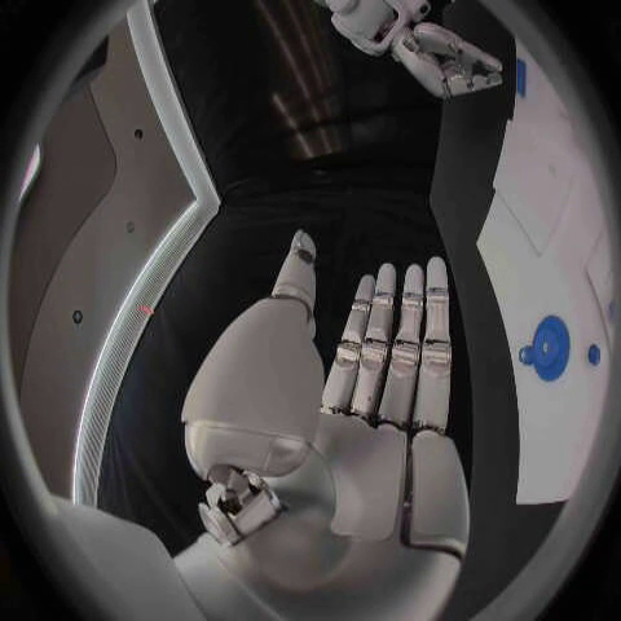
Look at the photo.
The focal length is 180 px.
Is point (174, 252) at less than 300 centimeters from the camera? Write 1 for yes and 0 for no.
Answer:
1
